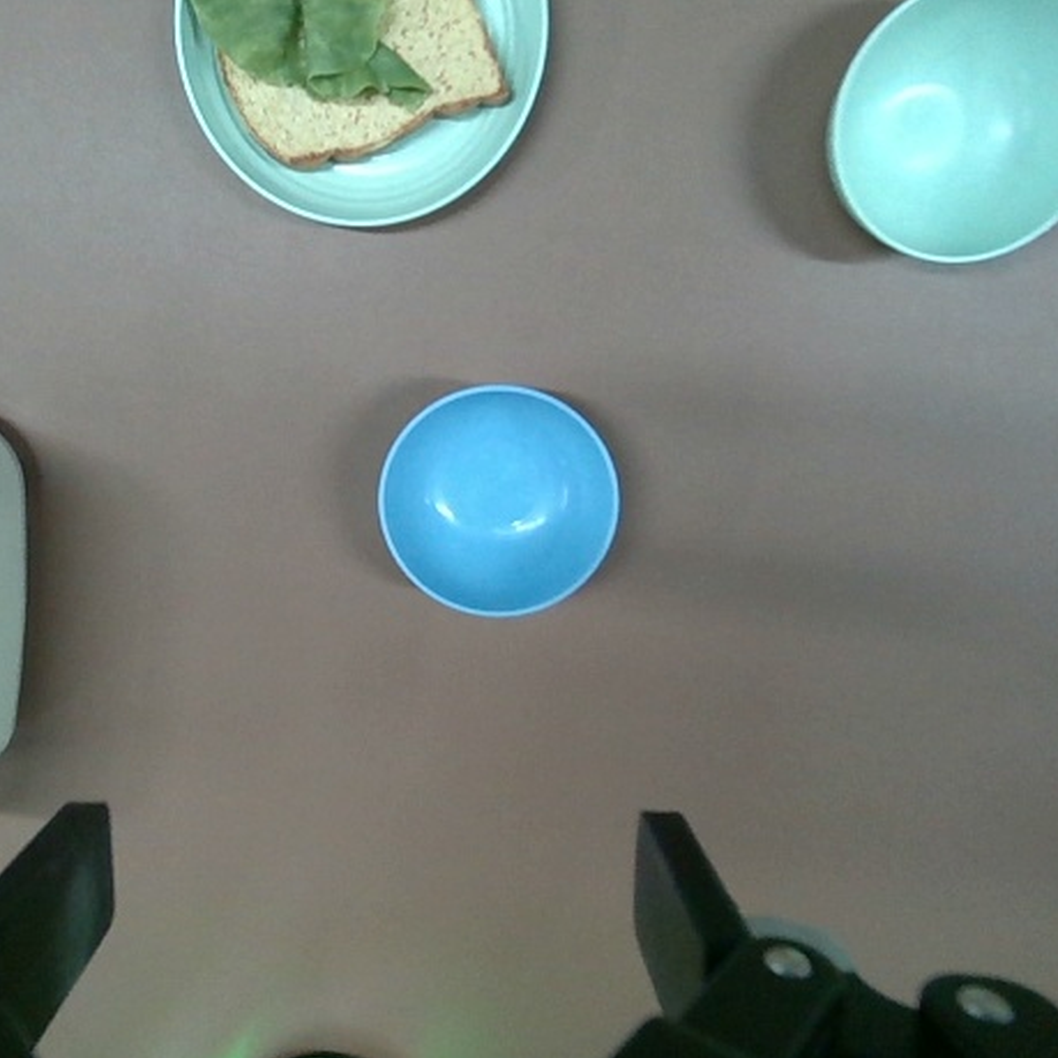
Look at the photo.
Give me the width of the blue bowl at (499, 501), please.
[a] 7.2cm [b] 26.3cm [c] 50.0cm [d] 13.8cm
[d]
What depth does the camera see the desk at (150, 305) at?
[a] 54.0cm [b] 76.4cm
[a]
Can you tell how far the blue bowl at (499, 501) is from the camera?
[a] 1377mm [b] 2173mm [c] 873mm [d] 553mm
[d]
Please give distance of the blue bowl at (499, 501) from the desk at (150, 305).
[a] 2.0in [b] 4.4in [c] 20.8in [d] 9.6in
[d]
